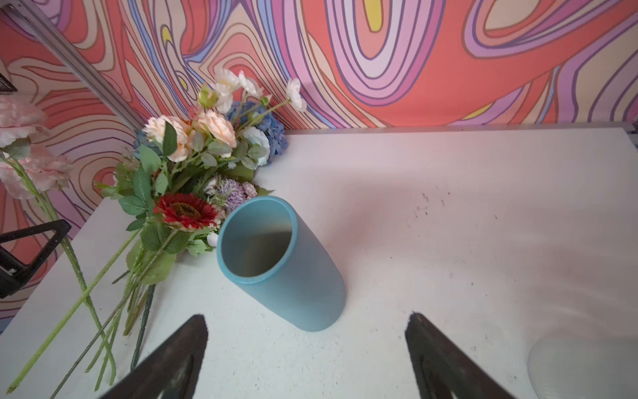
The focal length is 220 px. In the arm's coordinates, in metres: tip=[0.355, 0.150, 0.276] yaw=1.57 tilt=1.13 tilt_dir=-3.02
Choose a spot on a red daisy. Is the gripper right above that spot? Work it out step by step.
Red daisy: pixel (187, 212)
Where the gripper would land: (351, 361)
Gap right in the image: about -0.235 m
Gap up in the image: about 0.191 m
Image right, in the arm's axes = (cos(yaw), sin(yaw)) = (cos(1.57), sin(1.57)) = (0.001, 1.000)
Image up, in the arm's axes = (-sin(yaw), cos(yaw)) = (-1.000, 0.001)
Move = gap right * image right + gap up * image up = -0.235 * (0.001, 1.000) + 0.191 * (-1.000, 0.001) = (-0.191, -0.235) m
Goal = tip + move = (0.355, 0.150) + (-0.191, -0.235) = (0.164, -0.085) m
Distance to move = sqrt((-0.191)^2 + (-0.235)^2) = 0.303 m
Lined up (within 0.02 m)? 0.303 >= 0.02, so no
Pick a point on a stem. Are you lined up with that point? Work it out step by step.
Stem: pixel (151, 288)
Where the gripper would land: (351, 361)
Gap right in the image: about -0.329 m
Gap up in the image: about 0.104 m
Image right, in the arm's axes = (cos(yaw), sin(yaw)) = (cos(1.57), sin(1.57)) = (0.001, 1.000)
Image up, in the arm's axes = (-sin(yaw), cos(yaw)) = (-1.000, 0.001)
Move = gap right * image right + gap up * image up = -0.329 * (0.001, 1.000) + 0.104 * (-1.000, 0.001) = (-0.104, -0.329) m
Goal = tip + move = (0.355, 0.150) + (-0.104, -0.329) = (0.251, -0.179) m
Distance to move = sqrt((-0.104)^2 + (-0.329)^2) = 0.345 m
Lined up (within 0.02 m)? 0.345 >= 0.02, so no
